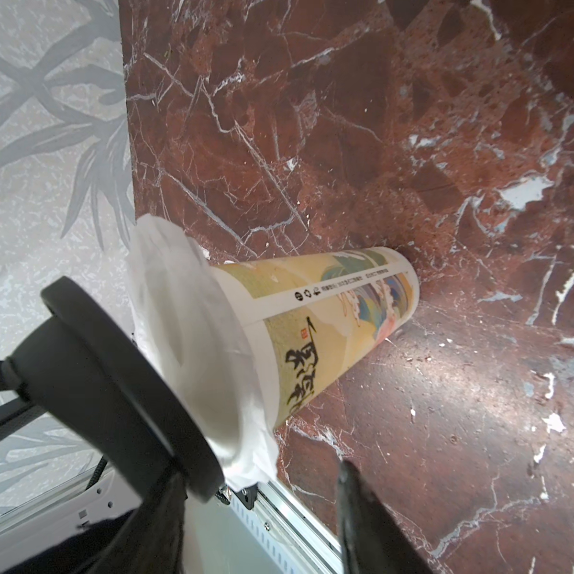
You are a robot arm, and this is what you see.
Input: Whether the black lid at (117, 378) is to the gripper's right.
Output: Nope.
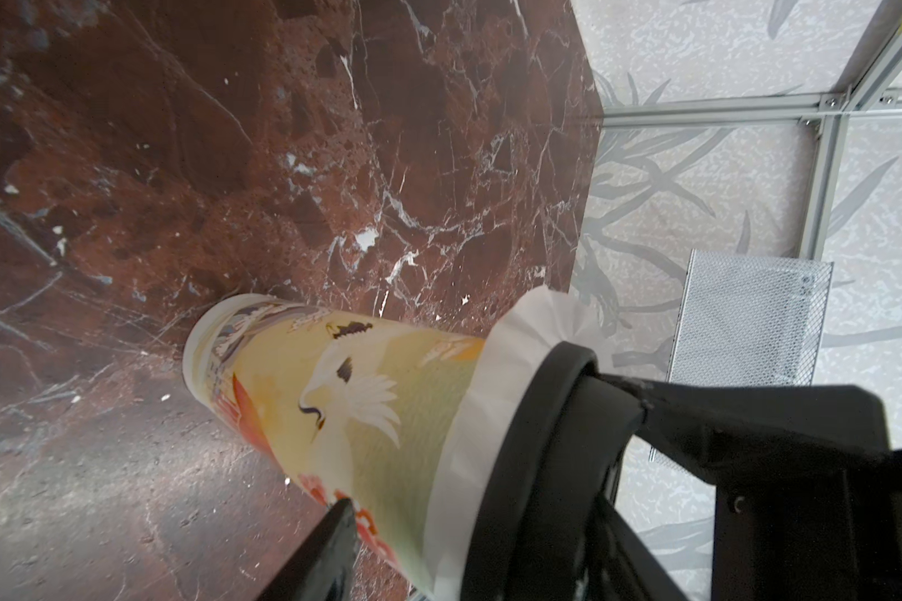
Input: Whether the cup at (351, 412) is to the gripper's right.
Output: Nope.
